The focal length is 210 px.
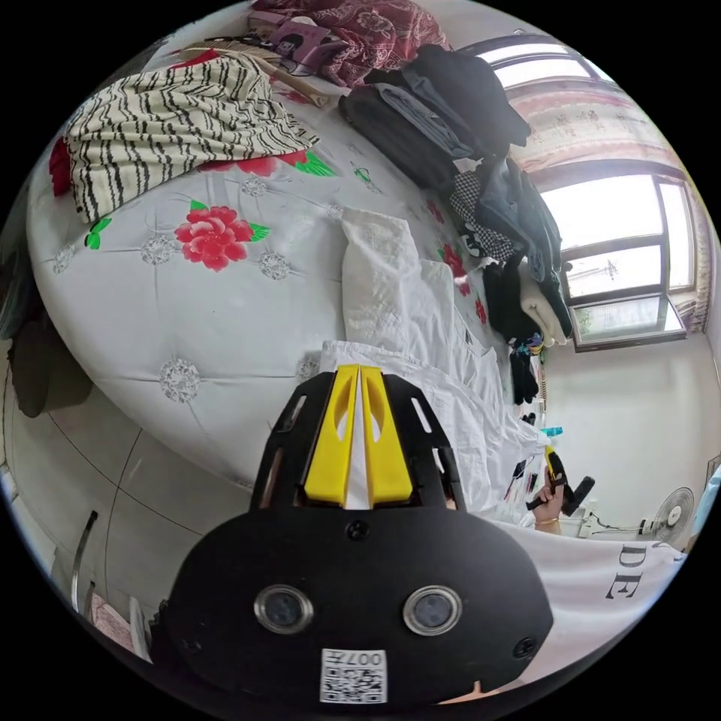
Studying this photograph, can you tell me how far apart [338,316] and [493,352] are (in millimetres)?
514

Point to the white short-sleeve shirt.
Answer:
(409, 315)

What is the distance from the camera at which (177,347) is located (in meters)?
0.124

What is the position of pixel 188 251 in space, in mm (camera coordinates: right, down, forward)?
(-150, -99, 129)

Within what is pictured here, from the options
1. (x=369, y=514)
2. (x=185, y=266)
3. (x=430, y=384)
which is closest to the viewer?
(x=369, y=514)

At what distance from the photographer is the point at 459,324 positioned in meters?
0.430

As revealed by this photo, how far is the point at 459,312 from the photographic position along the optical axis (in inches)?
17.32

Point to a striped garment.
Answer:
(173, 121)

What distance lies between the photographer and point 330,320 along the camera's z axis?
222mm

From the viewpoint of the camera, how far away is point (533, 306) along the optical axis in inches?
21.22

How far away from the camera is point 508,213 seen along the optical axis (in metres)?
0.353

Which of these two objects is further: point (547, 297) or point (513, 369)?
point (513, 369)

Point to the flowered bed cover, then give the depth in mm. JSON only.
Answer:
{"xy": [224, 315], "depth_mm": 151}

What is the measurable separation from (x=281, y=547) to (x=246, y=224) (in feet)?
0.814

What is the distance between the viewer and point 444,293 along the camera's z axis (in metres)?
0.351

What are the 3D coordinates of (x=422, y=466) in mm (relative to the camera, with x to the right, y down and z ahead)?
(21, 35, 68)

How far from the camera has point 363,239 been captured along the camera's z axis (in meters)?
0.226

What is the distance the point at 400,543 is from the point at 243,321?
0.184 m

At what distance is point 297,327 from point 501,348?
0.716m
